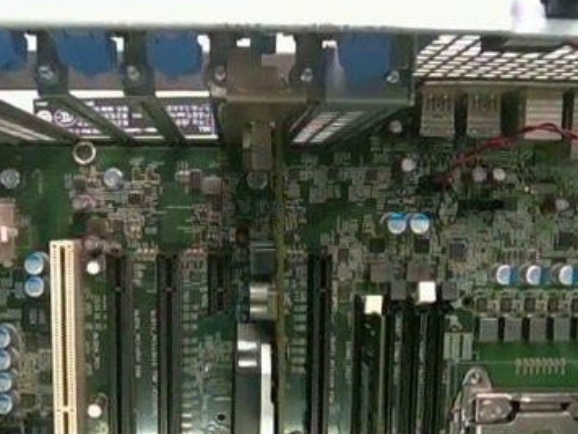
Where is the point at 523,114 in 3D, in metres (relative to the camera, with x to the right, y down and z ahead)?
(0.086, -0.037, 0.244)

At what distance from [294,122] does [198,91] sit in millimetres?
51

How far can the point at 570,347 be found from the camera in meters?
0.274

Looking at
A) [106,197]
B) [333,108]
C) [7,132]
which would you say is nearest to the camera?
[333,108]

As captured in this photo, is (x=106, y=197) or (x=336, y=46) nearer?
(x=336, y=46)

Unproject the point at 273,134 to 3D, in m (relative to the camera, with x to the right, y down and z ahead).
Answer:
(-0.005, -0.026, 0.203)

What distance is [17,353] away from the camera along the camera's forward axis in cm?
25.2

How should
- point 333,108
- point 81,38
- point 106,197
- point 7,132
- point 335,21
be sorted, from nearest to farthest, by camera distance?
1. point 335,21
2. point 81,38
3. point 333,108
4. point 7,132
5. point 106,197

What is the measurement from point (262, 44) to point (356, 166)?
0.121 meters

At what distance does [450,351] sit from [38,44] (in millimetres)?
199

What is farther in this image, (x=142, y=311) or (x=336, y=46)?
(x=142, y=311)

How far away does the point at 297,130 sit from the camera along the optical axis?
0.220 metres

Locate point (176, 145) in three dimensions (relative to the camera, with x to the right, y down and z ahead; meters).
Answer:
(-0.046, -0.029, 0.259)

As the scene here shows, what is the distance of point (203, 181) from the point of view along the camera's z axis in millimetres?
260

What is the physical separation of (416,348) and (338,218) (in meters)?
0.063

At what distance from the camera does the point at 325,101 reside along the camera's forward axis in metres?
0.157

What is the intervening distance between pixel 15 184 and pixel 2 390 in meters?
0.084

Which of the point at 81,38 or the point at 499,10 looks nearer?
the point at 499,10

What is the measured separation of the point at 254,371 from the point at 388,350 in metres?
0.090

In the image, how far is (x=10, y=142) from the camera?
0.245 metres

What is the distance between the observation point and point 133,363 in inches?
10.16

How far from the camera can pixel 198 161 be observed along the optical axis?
0.261m

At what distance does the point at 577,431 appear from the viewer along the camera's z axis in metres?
0.271
